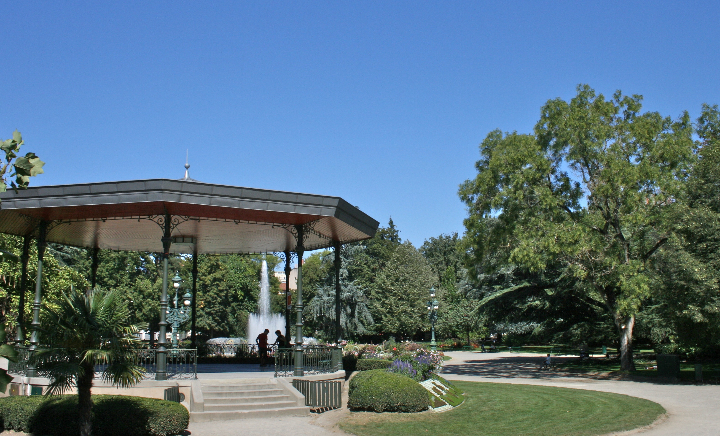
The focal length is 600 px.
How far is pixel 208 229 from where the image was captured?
20838 mm

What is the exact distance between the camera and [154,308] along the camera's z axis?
2254 inches

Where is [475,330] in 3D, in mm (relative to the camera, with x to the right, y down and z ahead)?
(12030, 11704, 61429)

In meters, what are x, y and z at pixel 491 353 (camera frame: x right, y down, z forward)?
(10.82, 11.13, 48.40)

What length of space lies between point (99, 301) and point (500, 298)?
102 feet

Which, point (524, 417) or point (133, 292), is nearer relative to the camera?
point (524, 417)

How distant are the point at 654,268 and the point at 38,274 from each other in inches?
976

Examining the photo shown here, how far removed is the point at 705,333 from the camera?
2323 cm

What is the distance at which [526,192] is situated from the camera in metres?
27.3

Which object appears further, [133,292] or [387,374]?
[133,292]

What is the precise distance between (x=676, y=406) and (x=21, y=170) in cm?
1817

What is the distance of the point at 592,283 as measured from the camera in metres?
28.1

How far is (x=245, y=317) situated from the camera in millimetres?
63437

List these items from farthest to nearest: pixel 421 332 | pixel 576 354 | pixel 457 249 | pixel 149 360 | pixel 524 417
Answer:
pixel 421 332 → pixel 576 354 → pixel 457 249 → pixel 149 360 → pixel 524 417

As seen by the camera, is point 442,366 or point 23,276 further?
point 442,366

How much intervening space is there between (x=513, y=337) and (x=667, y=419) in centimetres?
4314

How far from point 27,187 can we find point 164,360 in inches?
476

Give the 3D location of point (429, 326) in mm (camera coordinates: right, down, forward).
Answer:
(6524, 10068, 55212)

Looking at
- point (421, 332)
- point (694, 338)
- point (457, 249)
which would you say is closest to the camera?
point (694, 338)

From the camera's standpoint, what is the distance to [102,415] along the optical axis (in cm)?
1190

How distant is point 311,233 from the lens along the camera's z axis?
68.7 feet

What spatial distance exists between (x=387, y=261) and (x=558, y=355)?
81.2 ft

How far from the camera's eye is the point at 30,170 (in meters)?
4.17
